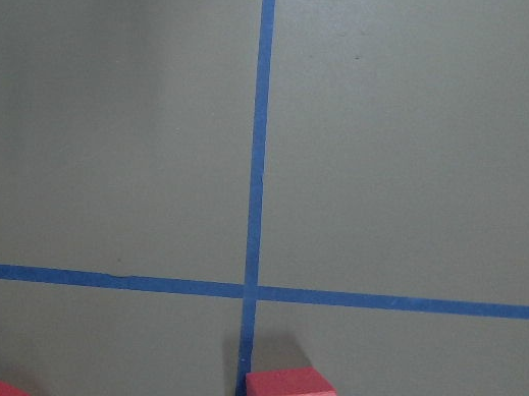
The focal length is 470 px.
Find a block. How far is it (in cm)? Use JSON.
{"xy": [303, 381], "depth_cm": 32.0}
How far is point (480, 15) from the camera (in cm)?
39.0
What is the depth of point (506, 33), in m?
0.391
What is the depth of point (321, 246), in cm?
35.4
